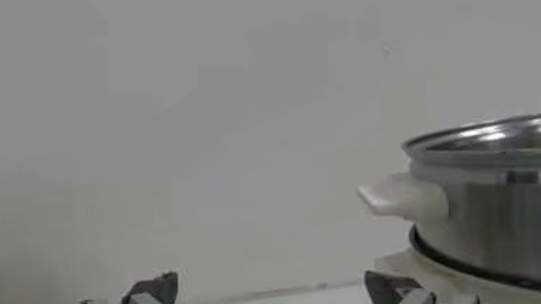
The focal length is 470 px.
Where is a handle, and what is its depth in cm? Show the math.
Position in the image: (406, 198)
Edge pixels: (361, 197), (446, 197)
Apparent span = 446 − 361 = 85 px
Real span ≈ 5.5 cm
Depth = focal length × real span ÷ apparent span = 470 × 5.5 ÷ 85 = 30.4 cm
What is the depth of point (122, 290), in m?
0.707
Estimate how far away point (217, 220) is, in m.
0.687
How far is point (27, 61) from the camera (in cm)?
66.2
